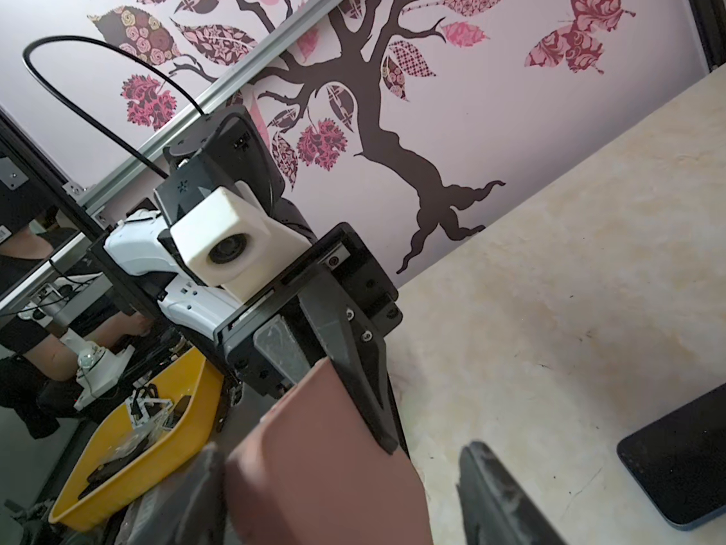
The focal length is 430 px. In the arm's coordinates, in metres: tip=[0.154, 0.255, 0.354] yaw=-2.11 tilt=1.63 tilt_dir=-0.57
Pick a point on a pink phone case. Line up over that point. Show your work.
Pink phone case: at (327, 506)
Where the gripper would land: below the picture
Gap right in the picture ~ -0.009 m
Gap up in the picture ~ 0.002 m
Picture right, in the arm's axes = (cos(yaw), sin(yaw)) = (cos(-2.11), sin(-2.11)) = (-0.513, -0.858)
Picture up, in the arm's axes = (-sin(yaw), cos(yaw)) = (0.858, -0.513)
Move = gap right * picture right + gap up * picture up = -0.009 * (-0.513, -0.858) + 0.002 * (0.858, -0.513) = (0.006, 0.007) m
Goal = tip + move = (0.154, 0.255) + (0.006, 0.007) = (0.160, 0.262) m
Length of the move = sqrt(0.006**2 + 0.007**2) = 0.009 m
Already lined up (within 0.02 m)? 0.009 < 0.02, so yes
